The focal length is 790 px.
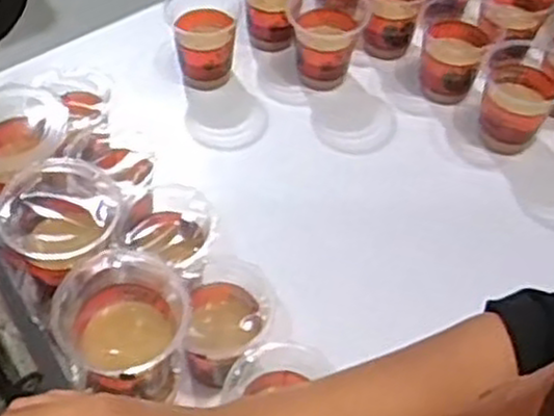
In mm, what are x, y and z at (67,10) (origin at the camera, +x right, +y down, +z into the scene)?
(-637, -598, 2330)

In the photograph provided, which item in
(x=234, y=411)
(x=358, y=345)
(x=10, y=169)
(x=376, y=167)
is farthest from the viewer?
(x=376, y=167)

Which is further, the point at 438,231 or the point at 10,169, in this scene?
the point at 438,231

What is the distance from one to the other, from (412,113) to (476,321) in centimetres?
44.6

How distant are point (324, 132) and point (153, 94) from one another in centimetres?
21.0

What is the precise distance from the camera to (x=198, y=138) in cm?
88.7

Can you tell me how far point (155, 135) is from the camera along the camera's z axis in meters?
0.870

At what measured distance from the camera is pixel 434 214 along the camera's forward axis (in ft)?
2.740

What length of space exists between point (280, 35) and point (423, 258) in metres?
0.314

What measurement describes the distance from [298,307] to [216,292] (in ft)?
0.387

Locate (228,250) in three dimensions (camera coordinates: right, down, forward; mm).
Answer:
(-50, 42, 802)

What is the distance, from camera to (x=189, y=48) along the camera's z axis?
33.91 inches

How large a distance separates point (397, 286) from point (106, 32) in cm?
46.9

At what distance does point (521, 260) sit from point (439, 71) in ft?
0.720

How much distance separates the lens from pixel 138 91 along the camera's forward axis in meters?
0.922

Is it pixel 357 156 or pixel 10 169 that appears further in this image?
pixel 357 156

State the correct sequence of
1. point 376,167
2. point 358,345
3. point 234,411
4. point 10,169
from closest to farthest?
point 234,411, point 10,169, point 358,345, point 376,167

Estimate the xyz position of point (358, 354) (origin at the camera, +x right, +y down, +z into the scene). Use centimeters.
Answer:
(7.7, 14.0, 78.5)

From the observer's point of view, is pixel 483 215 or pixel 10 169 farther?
pixel 483 215

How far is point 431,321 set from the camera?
797 mm

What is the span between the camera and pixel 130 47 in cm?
96.6

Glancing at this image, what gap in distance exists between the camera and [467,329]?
493 mm

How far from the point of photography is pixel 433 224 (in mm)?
830
